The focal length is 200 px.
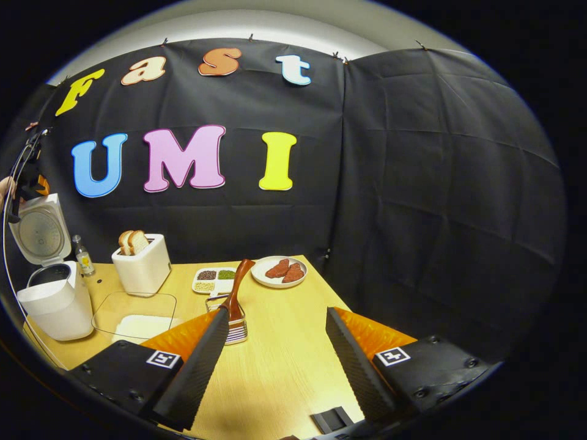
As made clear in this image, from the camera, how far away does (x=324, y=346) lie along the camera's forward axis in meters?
0.355

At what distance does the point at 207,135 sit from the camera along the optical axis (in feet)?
2.302

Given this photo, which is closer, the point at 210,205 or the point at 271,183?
the point at 210,205

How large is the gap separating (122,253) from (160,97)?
0.757 meters

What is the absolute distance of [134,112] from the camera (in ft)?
1.655

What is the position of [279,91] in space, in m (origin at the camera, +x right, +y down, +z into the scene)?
(-0.052, -0.720, 0.775)

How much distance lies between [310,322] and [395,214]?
0.611 meters

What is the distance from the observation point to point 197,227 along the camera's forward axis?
30.48 inches

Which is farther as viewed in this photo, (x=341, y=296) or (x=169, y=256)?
(x=341, y=296)

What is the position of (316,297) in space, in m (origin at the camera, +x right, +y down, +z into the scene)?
(0.073, 0.264, 0.545)

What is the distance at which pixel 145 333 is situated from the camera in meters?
0.295

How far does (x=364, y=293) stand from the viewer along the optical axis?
895 mm

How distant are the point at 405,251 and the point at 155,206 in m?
1.082

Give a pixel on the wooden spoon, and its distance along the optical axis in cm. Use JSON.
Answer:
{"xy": [243, 270], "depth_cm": 40.2}

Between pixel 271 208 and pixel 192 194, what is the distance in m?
0.363

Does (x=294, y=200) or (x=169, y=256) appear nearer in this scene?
(x=169, y=256)

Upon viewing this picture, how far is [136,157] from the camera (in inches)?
23.00

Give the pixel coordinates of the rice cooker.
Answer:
[51,293]

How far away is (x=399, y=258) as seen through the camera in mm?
753
